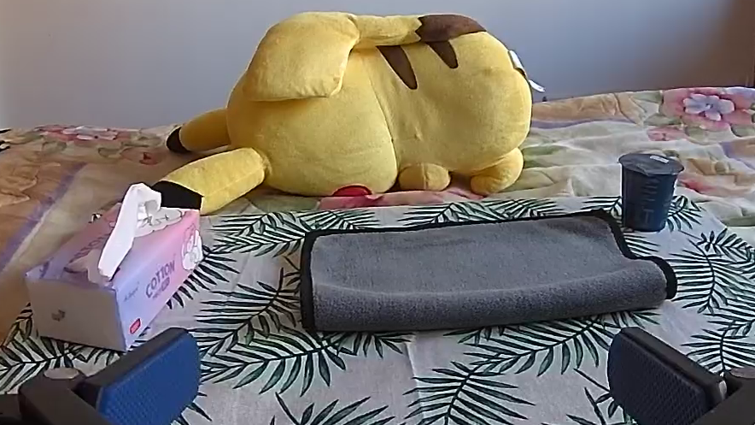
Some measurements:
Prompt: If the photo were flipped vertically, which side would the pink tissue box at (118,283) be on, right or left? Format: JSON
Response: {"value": "left"}

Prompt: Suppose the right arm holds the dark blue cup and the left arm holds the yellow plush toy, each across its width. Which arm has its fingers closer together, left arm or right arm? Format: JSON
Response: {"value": "right arm"}

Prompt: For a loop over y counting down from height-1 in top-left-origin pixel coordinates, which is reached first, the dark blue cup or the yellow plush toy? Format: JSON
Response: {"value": "the dark blue cup"}

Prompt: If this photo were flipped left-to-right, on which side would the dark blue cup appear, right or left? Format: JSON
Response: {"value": "left"}

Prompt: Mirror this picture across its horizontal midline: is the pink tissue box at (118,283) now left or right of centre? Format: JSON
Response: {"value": "left"}

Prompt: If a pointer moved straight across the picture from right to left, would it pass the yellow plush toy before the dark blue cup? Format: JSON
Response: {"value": "no"}

